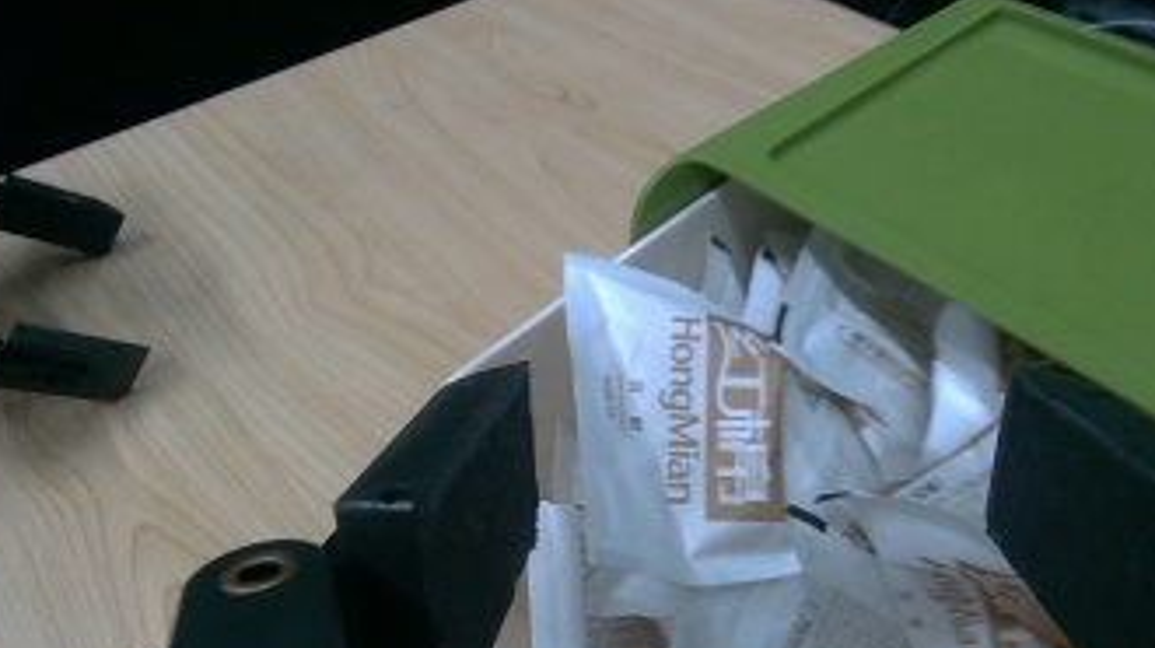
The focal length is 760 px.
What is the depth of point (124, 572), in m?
0.241
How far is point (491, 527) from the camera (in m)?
0.084
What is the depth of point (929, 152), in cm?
17.4
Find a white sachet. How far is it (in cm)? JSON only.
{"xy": [677, 373], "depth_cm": 15.3}
